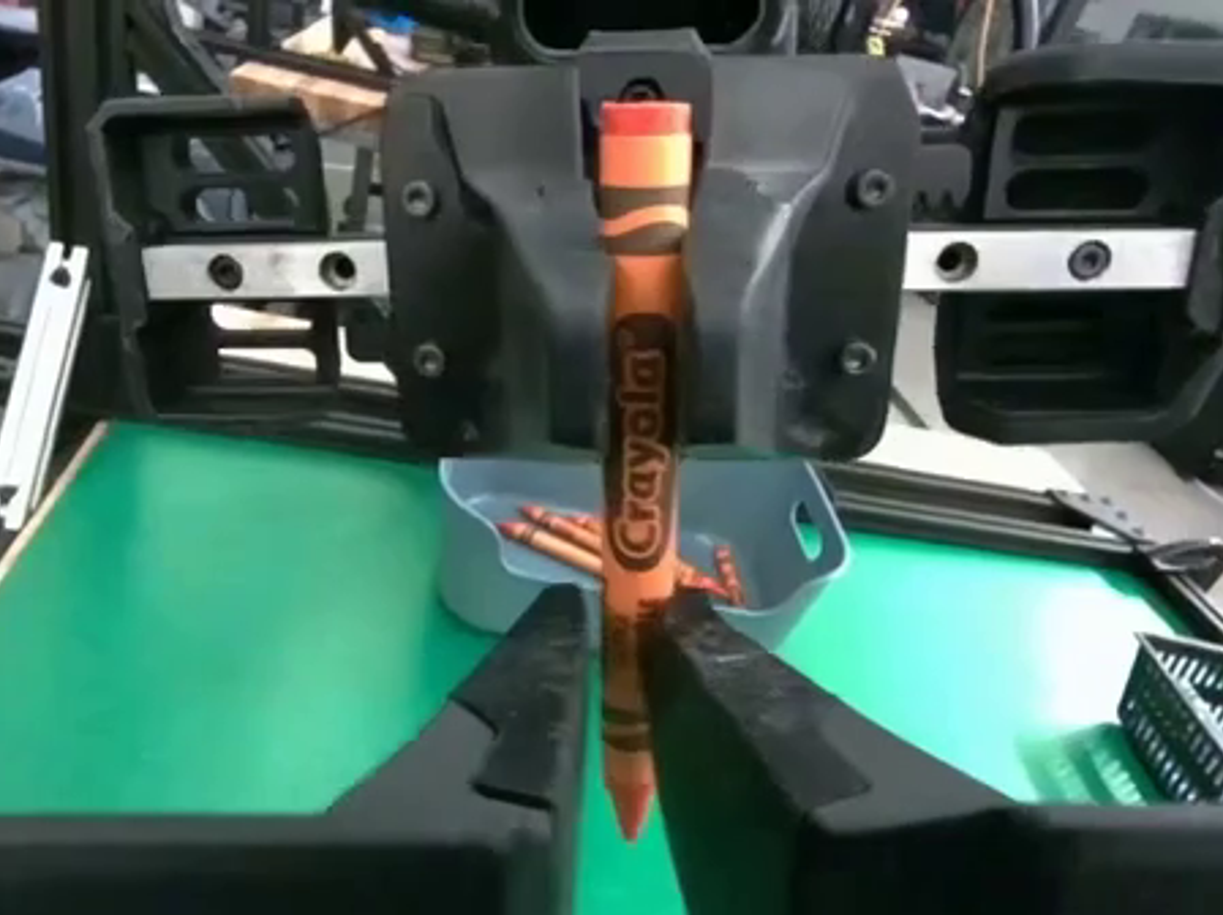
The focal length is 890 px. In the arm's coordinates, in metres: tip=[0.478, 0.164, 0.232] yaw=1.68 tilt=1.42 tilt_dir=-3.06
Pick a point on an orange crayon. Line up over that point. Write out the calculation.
Orange crayon: pixel (633, 409)
Where the gripper would land: (630, 634)
Error right in the picture: about -0.007 m
Error up in the picture: about 0.001 m
Picture right, in the arm's axes = (cos(yaw), sin(yaw)) = (cos(1.68), sin(1.68)) = (-0.109, 0.994)
Picture up, in the arm's axes = (-sin(yaw), cos(yaw)) = (-0.994, -0.109)
Move = error right * picture right + error up * picture up = -0.007 * (-0.109, 0.994) + 0.001 * (-0.994, -0.109) = (0.000, -0.007) m
Target = tip + move = (0.478, 0.164) + (0.000, -0.007) = (0.478, 0.157) m
Length of the move = sqrt(0.000^2 + (-0.007)^2) = 0.007 m
Lined up to begin with (within 0.02 m)? 0.007 < 0.02, so yes
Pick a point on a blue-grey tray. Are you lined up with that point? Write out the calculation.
Blue-grey tray: pixel (497, 578)
Where the gripper would land: (630, 634)
Error right in the picture: about -0.002 m
Error up in the picture: about 0.251 m
Picture right, in the arm's axes = (cos(yaw), sin(yaw)) = (cos(1.68), sin(1.68)) = (-0.109, 0.994)
Picture up, in the arm's axes = (-sin(yaw), cos(yaw)) = (-0.994, -0.109)
Move = error right * picture right + error up * picture up = -0.002 * (-0.109, 0.994) + 0.251 * (-0.994, -0.109) = (-0.249, -0.029) m
Target = tip + move = (0.478, 0.164) + (-0.249, -0.029) = (0.229, 0.135) m
Length of the move = sqrt((-0.249)^2 + (-0.029)^2) = 0.251 m
Lined up (within 0.02 m)? 0.251 >= 0.02, so no
